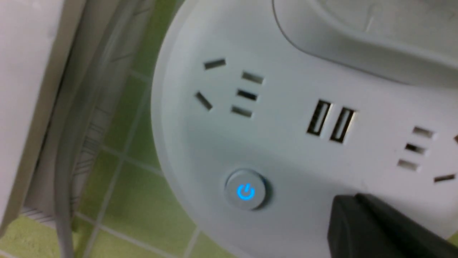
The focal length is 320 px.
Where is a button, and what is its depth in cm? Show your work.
Location: (245, 186)
Edges: (224, 189), (265, 189)
Apparent span = 265 − 224 = 41 px
Real span ≈ 1.5 cm
Depth = focal length × real span / apparent span = 320 × 1.5 / 41 = 11.7 cm
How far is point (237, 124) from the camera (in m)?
0.118
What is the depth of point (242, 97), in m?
0.115
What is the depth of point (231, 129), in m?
0.118
